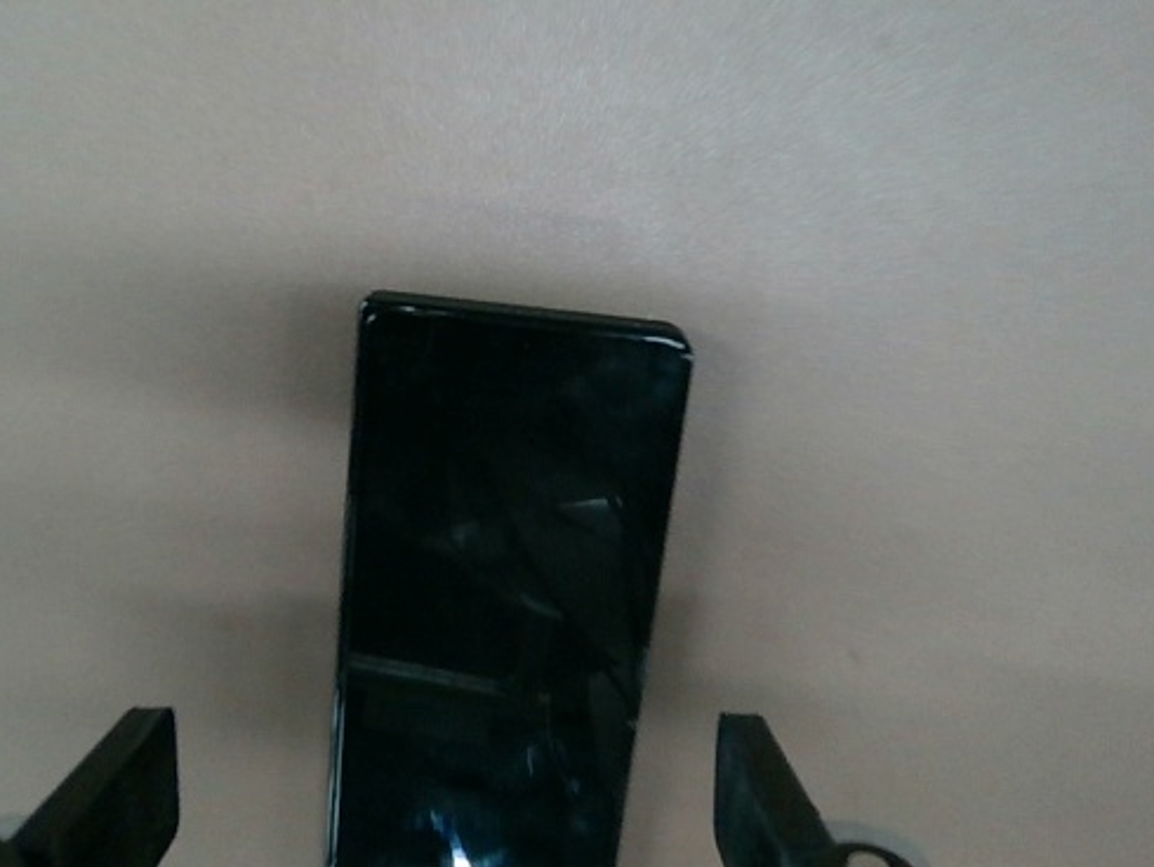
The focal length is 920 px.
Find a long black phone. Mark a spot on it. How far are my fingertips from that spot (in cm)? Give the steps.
Where the fingertips would meet: at (449, 732), depth ≈ 16.4 cm
Long black phone: at (505, 601), depth ≈ 20.1 cm
Ahead = object depth - fingertip depth = 20.1 - 16.4 = 3.7 cm
Right of the fingertips ≈ 1.0 cm
Down from the fingertips ≈ -1.5 cm
Straight-line distance = √(ahead² + right² + down²) = √(3.7² + 1.0² + (-1.5)²) = 4.1 cm
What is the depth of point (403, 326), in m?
0.19
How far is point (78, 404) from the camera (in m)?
0.21
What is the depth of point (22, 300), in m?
0.21
